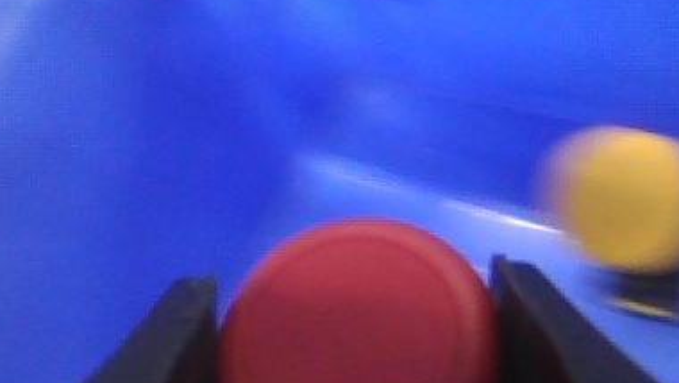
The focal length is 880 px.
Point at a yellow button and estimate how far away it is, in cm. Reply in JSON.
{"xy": [635, 195], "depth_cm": 22.8}
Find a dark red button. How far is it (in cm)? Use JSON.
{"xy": [361, 331], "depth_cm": 10.1}
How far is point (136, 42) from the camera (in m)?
0.293
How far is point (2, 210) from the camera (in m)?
0.265
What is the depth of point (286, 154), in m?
0.371
